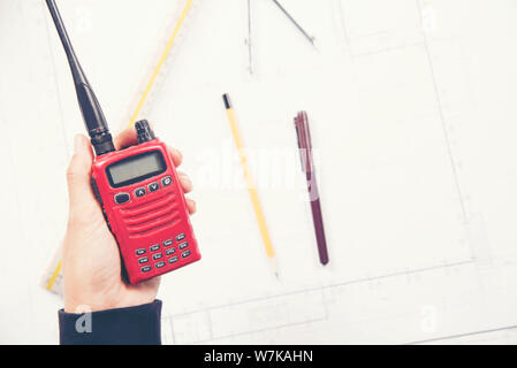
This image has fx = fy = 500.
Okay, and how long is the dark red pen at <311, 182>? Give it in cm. 14.5 cm
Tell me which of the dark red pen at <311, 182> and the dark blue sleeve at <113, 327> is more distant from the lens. the dark red pen
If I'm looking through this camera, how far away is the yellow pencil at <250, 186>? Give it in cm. 47.4 cm
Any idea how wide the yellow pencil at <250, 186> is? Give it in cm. 0.7 cm
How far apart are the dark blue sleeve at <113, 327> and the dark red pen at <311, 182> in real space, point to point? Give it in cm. 21.6 cm
